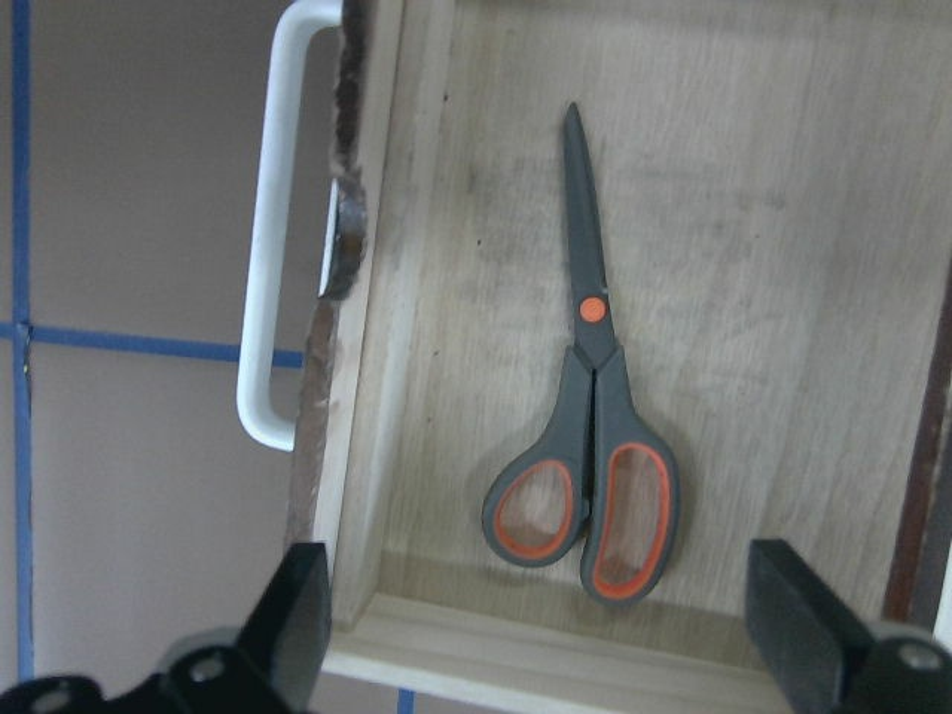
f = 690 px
### What translation, sideways and vertical only, points the jaws at the blade located at [586, 261]? Report lengths in centimetres.
right by 2.8; up by 8.4

### What's the planar correction from the current tool axis to the drawer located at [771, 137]? Report lengths in centimetres.
right by 9.6; up by 12.9

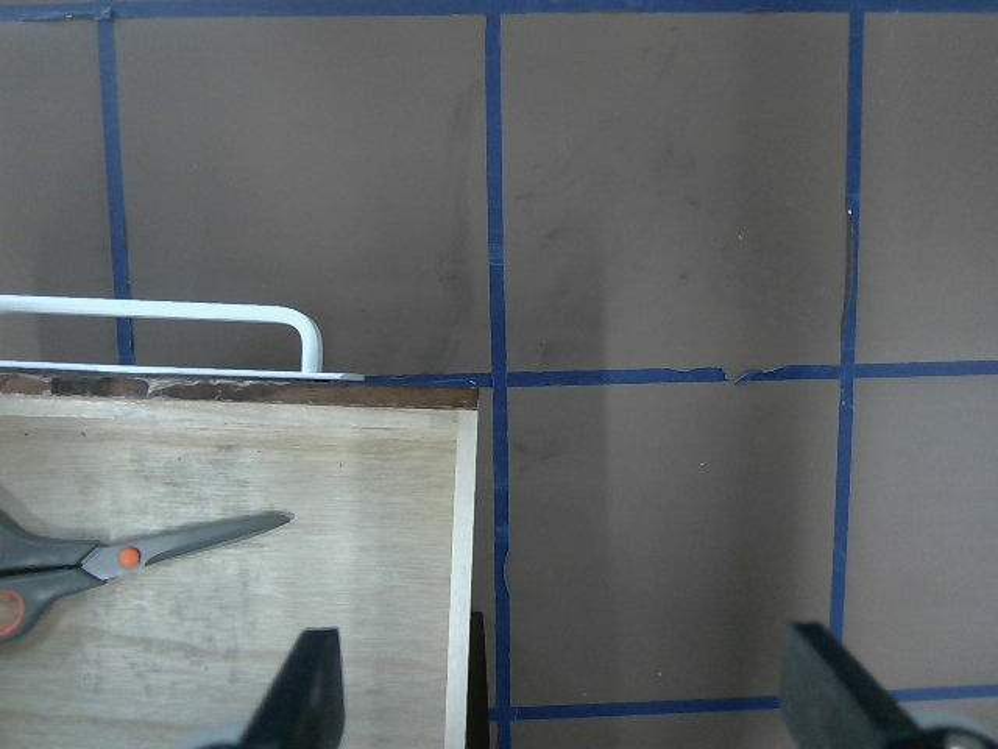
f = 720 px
### What translation, sideways and vertical only, points the jaws at the handle located at [11, 303]? Report lengths in centimetres.
left by 23.1; up by 7.5

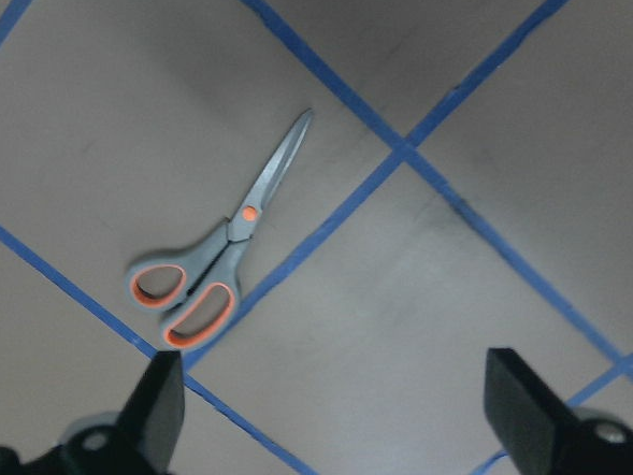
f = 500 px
### What translation, sideways and vertical only, points the jaws at the blade located at [244, 221]? Report lengths in centimetres.
left by 4.4; up by 3.8

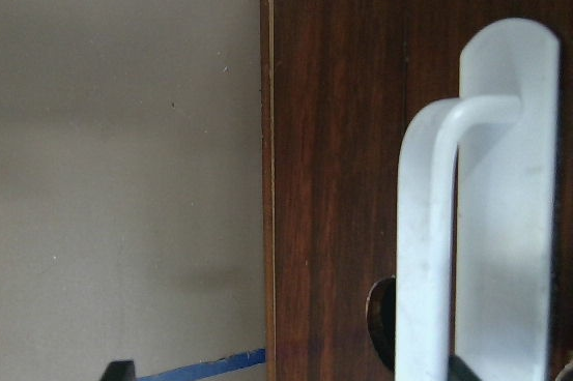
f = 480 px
### What translation, sideways and vertical only, points the jaws at the handle located at [497, 127]? Report lengths in centimetres.
right by 6.0; up by 7.9

